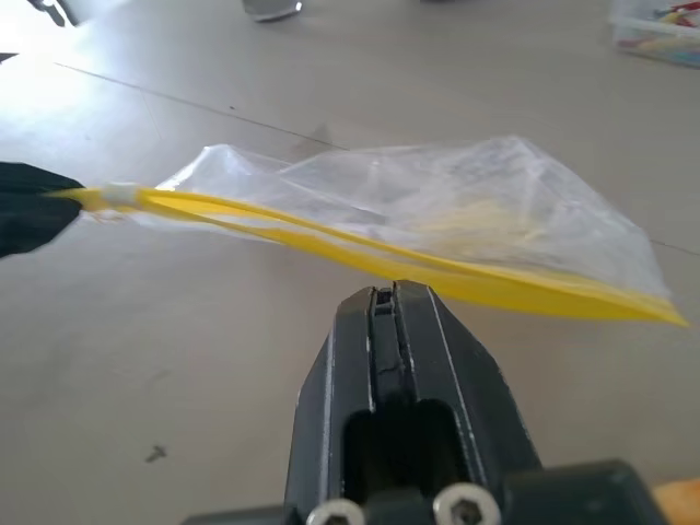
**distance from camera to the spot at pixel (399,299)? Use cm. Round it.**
8 centimeters, roughly.

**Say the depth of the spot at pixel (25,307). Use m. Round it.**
I'd estimate 0.24 meters.

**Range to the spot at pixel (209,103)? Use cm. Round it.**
Around 37 centimeters.

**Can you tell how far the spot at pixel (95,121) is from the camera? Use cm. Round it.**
Depth: 39 centimeters.

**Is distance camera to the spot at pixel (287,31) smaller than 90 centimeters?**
yes

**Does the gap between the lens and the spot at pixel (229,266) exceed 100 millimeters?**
yes

